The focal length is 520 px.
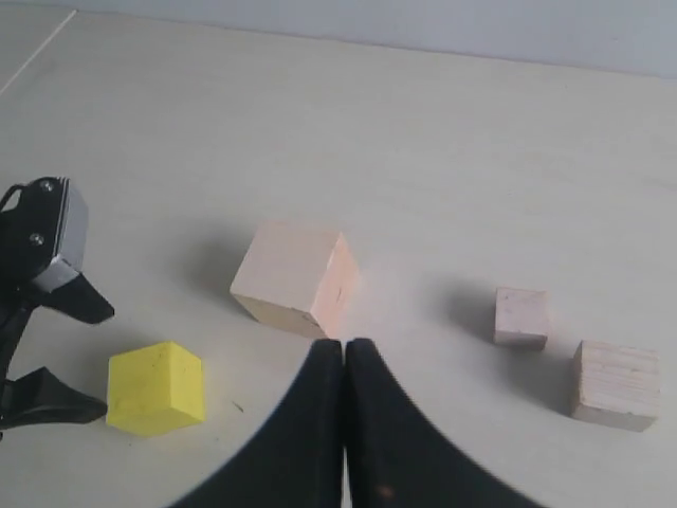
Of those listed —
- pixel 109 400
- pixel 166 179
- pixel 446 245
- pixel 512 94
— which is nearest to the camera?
pixel 109 400

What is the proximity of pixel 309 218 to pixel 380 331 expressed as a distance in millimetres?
156

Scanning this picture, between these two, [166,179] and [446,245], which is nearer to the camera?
[446,245]

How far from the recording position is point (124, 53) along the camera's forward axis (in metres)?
0.82

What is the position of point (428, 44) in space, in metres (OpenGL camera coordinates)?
(0.116, 0.237, -0.658)

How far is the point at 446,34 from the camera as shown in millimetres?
631

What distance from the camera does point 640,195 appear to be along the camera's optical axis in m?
0.50

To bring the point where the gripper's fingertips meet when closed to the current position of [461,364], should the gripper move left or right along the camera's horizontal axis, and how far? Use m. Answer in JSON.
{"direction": "right", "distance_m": 0.107}

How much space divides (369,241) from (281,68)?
31.5cm

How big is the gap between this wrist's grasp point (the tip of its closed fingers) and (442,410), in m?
0.35

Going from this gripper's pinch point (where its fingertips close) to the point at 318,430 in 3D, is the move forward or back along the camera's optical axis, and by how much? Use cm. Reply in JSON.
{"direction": "back", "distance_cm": 4.0}

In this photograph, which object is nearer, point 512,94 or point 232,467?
point 232,467

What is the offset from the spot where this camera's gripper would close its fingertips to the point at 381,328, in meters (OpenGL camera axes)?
(0.040, -0.055, -0.368)

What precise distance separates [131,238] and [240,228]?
0.14 metres

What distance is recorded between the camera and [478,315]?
0.47 m

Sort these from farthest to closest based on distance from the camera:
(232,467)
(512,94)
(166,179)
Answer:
1. (166,179)
2. (512,94)
3. (232,467)

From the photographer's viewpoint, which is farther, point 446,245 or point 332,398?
point 446,245

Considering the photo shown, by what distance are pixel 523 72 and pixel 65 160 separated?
606 millimetres

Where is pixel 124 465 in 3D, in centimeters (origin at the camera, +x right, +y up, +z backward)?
(-19.4, -21.1, -48.1)

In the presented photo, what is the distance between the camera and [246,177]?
628 millimetres

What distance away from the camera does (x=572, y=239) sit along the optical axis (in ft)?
1.60

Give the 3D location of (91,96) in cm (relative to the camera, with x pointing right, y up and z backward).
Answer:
(-36.6, 20.4, -78.4)

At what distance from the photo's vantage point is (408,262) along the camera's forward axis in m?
0.52

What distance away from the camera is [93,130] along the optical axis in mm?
742

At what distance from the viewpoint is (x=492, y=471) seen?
0.41 meters

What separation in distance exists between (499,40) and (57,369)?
1.990 ft

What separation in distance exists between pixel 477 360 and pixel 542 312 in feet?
0.23
